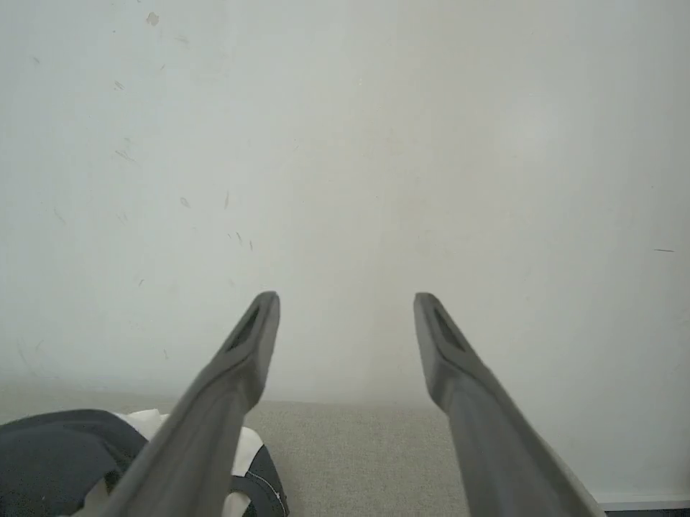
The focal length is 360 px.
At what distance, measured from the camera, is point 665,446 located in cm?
62.0

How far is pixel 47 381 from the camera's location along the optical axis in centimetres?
60.8

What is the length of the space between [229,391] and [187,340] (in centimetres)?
56.8

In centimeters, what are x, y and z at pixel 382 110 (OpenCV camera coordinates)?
(5.1, -20.2, 48.2)

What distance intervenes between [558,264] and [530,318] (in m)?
0.094

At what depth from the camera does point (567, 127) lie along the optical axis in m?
0.477

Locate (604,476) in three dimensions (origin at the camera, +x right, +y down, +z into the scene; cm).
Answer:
(48.6, 40.9, 64.0)

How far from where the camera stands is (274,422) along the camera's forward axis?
17.07 inches

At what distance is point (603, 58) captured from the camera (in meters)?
0.452

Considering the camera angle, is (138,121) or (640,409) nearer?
(138,121)

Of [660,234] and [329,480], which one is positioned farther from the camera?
[660,234]

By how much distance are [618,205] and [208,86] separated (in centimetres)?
60.4

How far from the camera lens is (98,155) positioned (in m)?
0.507

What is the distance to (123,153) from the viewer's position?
50.5 centimetres

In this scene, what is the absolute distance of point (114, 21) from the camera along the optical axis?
1.515 feet

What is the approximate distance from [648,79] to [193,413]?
0.644 metres

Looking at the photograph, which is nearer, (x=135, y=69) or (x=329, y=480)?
(x=329, y=480)

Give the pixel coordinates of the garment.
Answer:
[35, 446]
